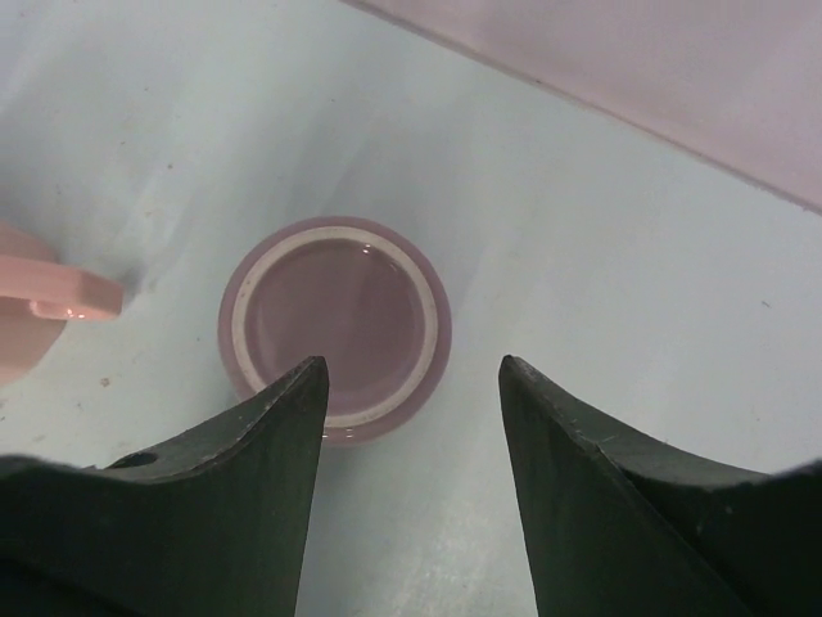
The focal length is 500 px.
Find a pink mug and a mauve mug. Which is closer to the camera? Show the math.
Pink mug: pixel (32, 315), depth ≈ 23.7 cm
Mauve mug: pixel (334, 324), depth ≈ 17.8 cm
Comparison: 17.8 < 23.7
Closer: mauve mug
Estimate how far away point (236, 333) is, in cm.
16.8
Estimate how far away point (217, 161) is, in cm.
26.8
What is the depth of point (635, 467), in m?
0.07
